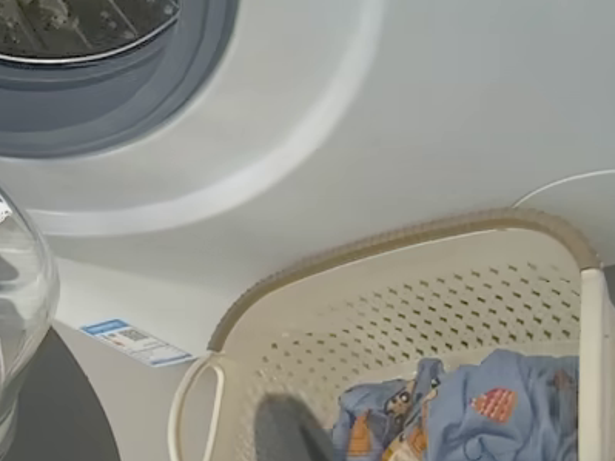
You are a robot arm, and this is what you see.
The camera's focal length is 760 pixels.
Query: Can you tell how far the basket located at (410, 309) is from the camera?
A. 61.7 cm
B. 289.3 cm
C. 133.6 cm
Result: A. 61.7 cm
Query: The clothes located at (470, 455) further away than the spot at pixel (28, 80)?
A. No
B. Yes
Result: A. No
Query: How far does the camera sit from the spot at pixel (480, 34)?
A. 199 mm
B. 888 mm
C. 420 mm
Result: C. 420 mm
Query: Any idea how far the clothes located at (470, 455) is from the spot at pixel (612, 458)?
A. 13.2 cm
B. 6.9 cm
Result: B. 6.9 cm
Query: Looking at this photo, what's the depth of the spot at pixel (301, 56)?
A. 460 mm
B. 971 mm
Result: A. 460 mm
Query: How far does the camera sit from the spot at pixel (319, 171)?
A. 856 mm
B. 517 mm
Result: B. 517 mm
